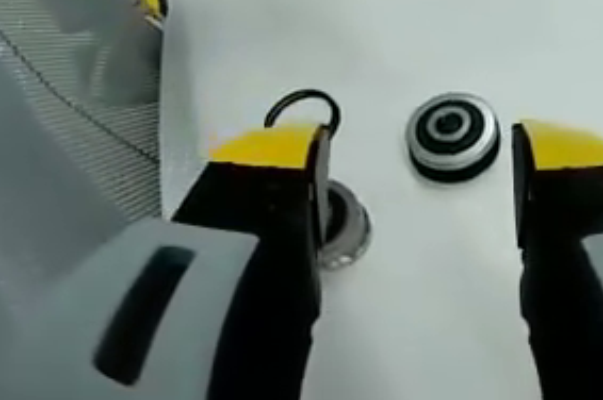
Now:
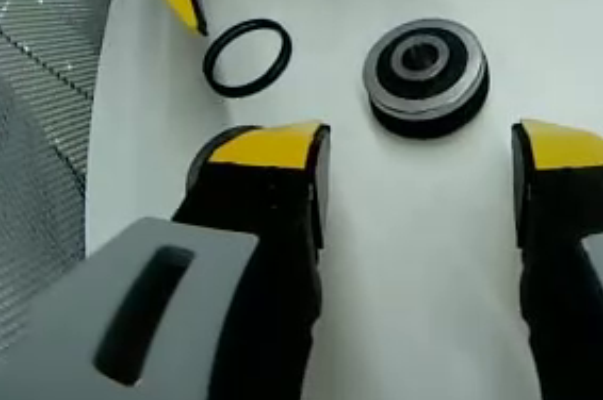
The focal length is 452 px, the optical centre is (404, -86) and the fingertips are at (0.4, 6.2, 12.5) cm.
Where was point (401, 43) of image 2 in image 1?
[434, 112]
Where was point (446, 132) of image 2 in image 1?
[468, 178]
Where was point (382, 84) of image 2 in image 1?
[419, 141]
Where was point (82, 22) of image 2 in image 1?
[134, 86]
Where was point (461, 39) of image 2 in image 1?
[480, 109]
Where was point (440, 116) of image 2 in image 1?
[464, 167]
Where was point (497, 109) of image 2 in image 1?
[506, 148]
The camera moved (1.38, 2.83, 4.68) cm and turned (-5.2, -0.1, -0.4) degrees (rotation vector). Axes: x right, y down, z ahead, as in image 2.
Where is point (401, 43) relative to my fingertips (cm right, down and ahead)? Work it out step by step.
Same point in image 1: (434, 112)
Lens distortion: significant, but it mostly cancels in the depth
With the camera's turn undone = (434, 112) rotated by (5.2, 0.1, 0.4) degrees = (433, 65)
Disparity in x = 433 − 401 = 32 px
Pixels from centre = 433 − 404 = 29 px
Depth = (focal length × move right − pixels from centre × move ahead) / disparity = (452 × 1.38 − 29 × 4.68) / 32 = (623.76 − 135.72) / 32 = 488.04 / 32 = 15.3 cm
Right of the camera ≈ -0.1 cm
Down from the camera ≈ 4.5 cm
Offset = (right, down, depth) − fingertips = (-0.1, 4.5, 15.3) − (0.4, 6.2, 12.5) = (-0.5, -1.7, 2.8) cm
Is that point where the fingertips would close? no
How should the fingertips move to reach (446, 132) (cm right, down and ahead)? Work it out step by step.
Same point in image 1: (468, 178)
Lens distortion: too large to triangulate
Depth by eye ≈ 13.9 cm
Right of the camera ≈ 1.4 cm
Down from the camera ≈ 7.4 cm
Offset = (right, down, depth) − fingertips = (1.4, 7.4, 13.9) − (0.4, 6.2, 12.5) = (1.0, 1.2, 1.4) cm
Is that point where the fingertips would close? maybe
